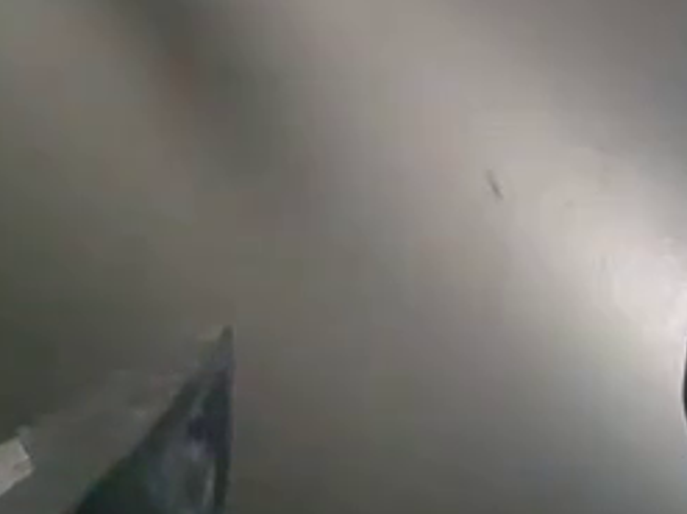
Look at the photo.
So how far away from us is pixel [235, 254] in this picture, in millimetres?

306

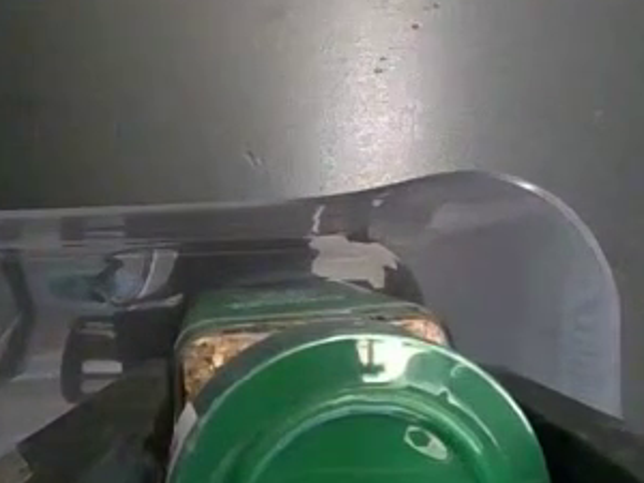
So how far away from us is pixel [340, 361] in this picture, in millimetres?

75

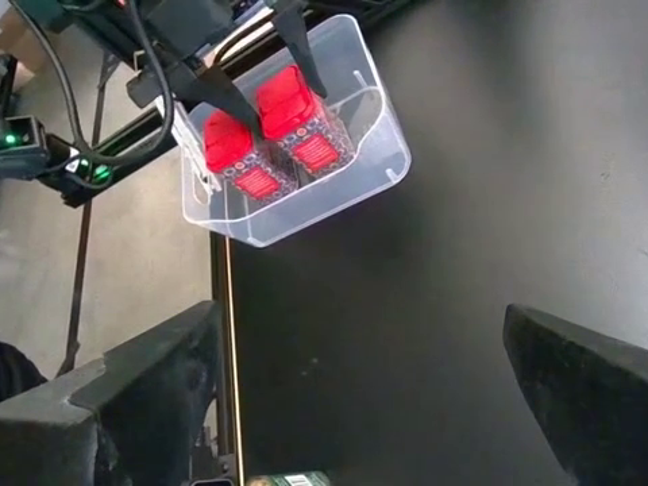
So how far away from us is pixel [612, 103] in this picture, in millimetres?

316

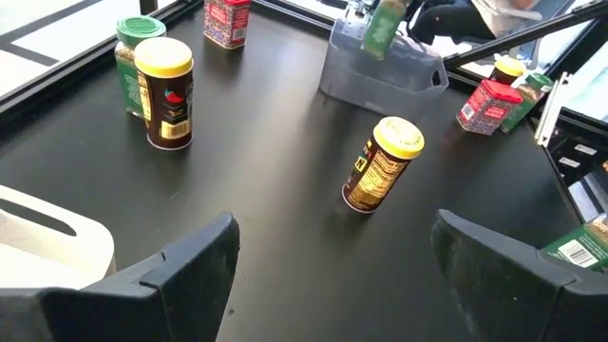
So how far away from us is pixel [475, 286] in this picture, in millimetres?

83

